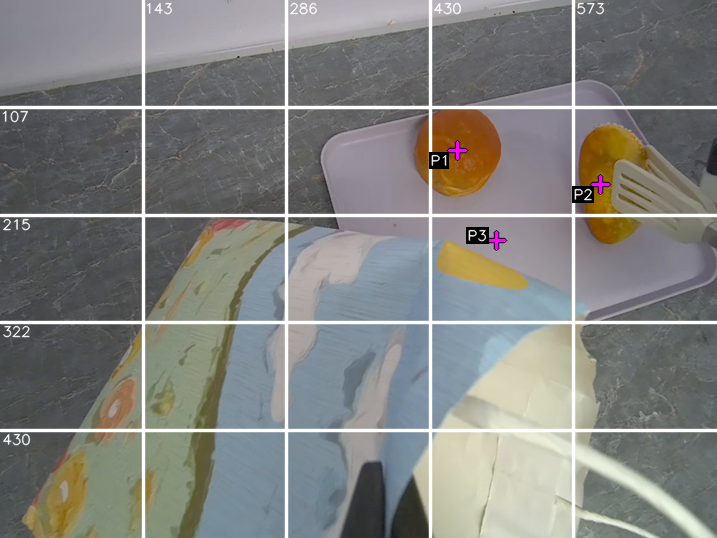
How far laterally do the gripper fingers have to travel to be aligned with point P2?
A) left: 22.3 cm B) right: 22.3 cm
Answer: B
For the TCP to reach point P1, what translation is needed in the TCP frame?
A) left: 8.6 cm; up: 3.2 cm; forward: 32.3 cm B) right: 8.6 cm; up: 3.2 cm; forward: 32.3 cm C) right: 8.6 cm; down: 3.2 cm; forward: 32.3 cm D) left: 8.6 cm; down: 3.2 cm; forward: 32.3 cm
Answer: B
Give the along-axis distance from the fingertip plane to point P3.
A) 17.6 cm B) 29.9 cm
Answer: B
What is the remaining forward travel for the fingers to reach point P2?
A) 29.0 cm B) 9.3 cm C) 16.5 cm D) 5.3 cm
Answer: A
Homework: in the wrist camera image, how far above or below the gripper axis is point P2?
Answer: up: 0.7 cm
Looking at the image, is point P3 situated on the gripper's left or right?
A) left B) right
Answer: B
